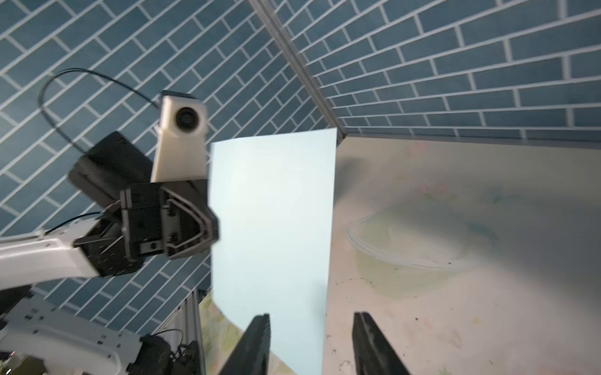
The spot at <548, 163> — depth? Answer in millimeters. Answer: 367 millimeters
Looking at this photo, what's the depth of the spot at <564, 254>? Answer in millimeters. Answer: 285 millimeters
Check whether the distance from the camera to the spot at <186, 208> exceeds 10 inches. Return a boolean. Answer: false
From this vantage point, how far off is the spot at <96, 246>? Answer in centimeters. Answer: 27.2 centimeters
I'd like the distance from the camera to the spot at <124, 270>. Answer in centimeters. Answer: 28.9 centimeters
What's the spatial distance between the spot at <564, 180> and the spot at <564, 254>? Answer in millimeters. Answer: 117 millimeters
